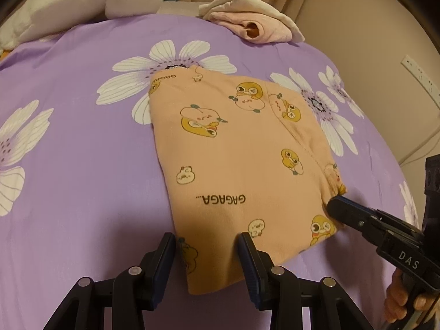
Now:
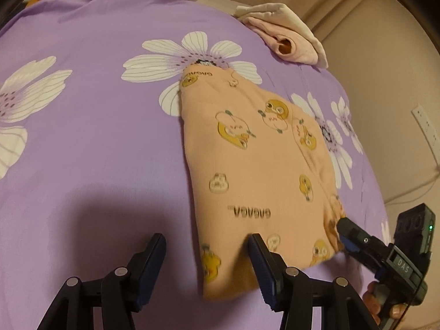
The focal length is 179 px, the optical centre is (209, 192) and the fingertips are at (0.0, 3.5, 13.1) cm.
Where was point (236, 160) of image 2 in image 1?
[204, 149]
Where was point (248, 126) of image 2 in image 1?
[219, 114]
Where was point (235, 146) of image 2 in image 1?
[202, 136]
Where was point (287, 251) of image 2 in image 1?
[276, 235]
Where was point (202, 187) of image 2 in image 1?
[171, 183]
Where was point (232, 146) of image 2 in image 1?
[198, 137]
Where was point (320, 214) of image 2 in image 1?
[316, 187]
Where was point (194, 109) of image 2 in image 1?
[159, 112]
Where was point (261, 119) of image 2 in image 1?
[234, 103]
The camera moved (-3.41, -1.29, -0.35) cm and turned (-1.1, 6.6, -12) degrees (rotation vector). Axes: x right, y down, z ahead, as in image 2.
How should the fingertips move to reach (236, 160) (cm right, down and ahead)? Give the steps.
Same point in image 1: (204, 149)
Lens distortion: small
Corrected for the turn = (204, 149) rotated by (1.1, -6.6, 12) degrees = (193, 143)
Disparity in x = 193 - 236 = -43 px
Pixels from centre = 193 - 209 = -16 px
Depth = (focal length × move right - pixels from centre × move ahead) / disparity = (179 × (-3.41) - (-16) × (-0.35)) / (-43) = (-610.39 - 5.6) / (-43) = -615.99 / (-43) = 14.3 cm
Right of the camera = (x - centre x) × depth / focal length = (236 - 209) × 14.3 / 179 = 2.2 cm
Down from the camera = (y - centre y) × depth / focal length = (160 - 192) × 14.3 / 179 = -2.6 cm
Offset = (right, down, depth) - fingertips = (2.2, -2.6, 14.3) - (0.0, 3.5, 13.1) = (2.2, -6.1, 1.2) cm
Would the fingertips close on that exact spot? no
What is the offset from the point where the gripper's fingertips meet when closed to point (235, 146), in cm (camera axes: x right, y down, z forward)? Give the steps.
Same point in image 1: (202, 136)
Lens distortion: small
Corrected for the turn = (202, 136) rotated by (1.1, -6.6, 12) degrees = (194, 129)
Disparity in x = 194 - 235 = -41 px
Pixels from centre = 194 - 209 = -15 px
Depth = (focal length × move right - pixels from centre × move ahead) / disparity = (179 × (-3.41) - (-15) × (-0.35)) / (-41) = (-610.39 - 5.25) / (-41) = -615.64 / (-41) = 15.0 cm
Right of the camera = (x - centre x) × depth / focal length = (235 - 209) × 15.0 / 179 = 2.2 cm
Down from the camera = (y - centre y) × depth / focal length = (146 - 192) × 15.0 / 179 = -3.9 cm
Offset = (right, down, depth) - fingertips = (2.2, -3.9, 15.0) - (0.0, 3.5, 13.1) = (2.2, -7.4, 1.9) cm
Would the fingertips close on that exact spot? no
